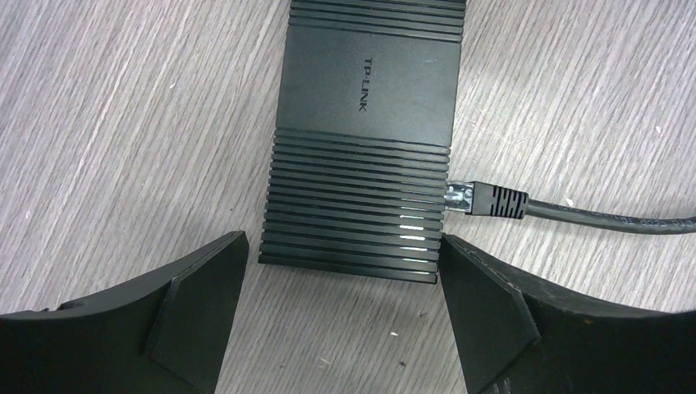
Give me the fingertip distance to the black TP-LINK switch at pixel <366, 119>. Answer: 5.2 cm.
